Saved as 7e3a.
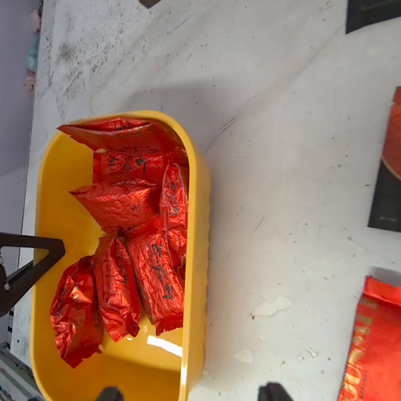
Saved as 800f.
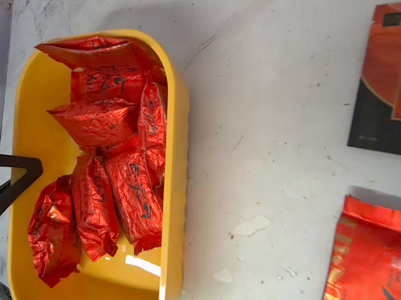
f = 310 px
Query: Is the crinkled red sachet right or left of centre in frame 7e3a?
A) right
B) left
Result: B)
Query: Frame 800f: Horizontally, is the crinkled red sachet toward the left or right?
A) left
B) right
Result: A)
